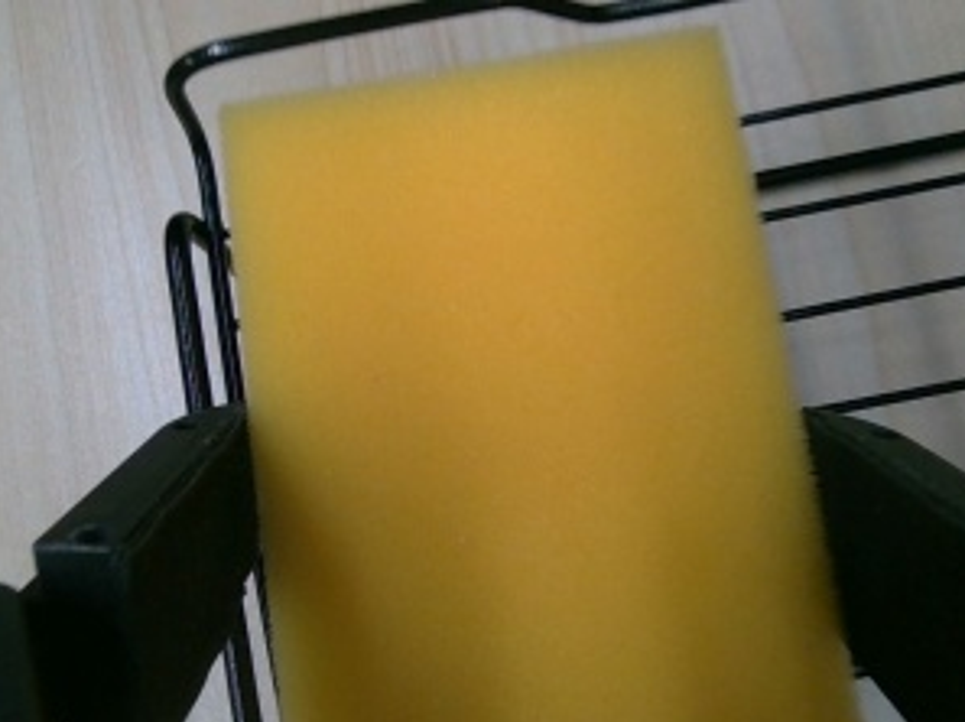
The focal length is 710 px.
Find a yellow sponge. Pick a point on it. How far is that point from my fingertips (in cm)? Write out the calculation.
Where the fingertips would meet: pixel (506, 431), depth: about 11.2 cm
Yellow sponge: pixel (527, 424), depth: about 7.5 cm
Ahead = object depth - fingertip depth = 7.5 - 11.2 = -3.7 cm
Right of the fingertips: about -0.1 cm
Down from the fingertips: about -0.3 cm
Total distance = sqrt(ahead^2 + right^2 + down^2) = sqrt((-3.7)^2 + (-0.1)^2 + (-0.3)^2) = 3.7 cm
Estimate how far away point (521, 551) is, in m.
0.074
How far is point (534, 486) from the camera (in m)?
0.074
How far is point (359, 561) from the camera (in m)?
0.075
